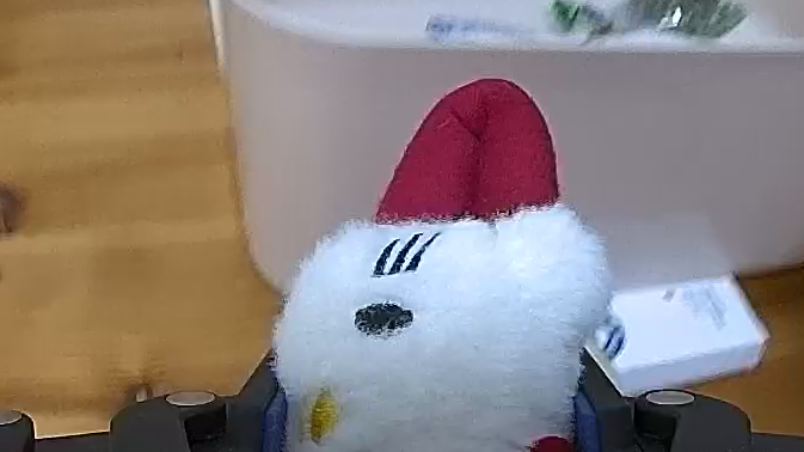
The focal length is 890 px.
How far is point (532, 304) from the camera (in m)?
0.119
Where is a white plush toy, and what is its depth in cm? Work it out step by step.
Location: (430, 335)
Edge pixels: (274, 339), (583, 343)
Span in pixels = √((583 − 274)² + (343 − 339)²) = 309 px
Physical span ≈ 4.3 cm
Depth = focal length × physical span ÷ span in pixels = 890 × 4.3 ÷ 309 = 12.4 cm
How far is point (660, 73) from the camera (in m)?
0.211
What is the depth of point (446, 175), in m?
0.151
